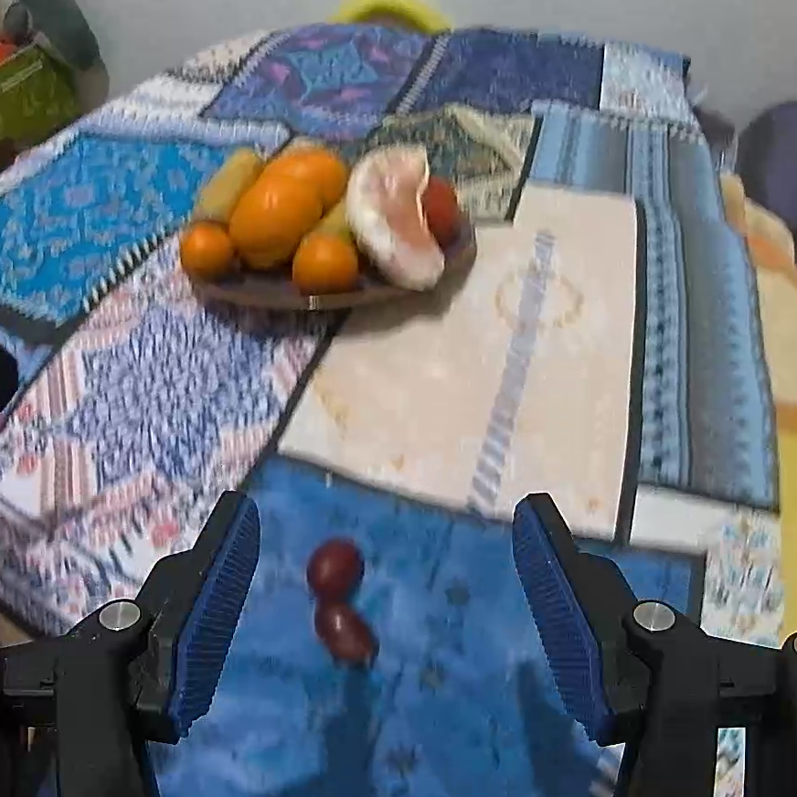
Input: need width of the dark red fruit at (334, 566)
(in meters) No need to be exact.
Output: 0.02 m
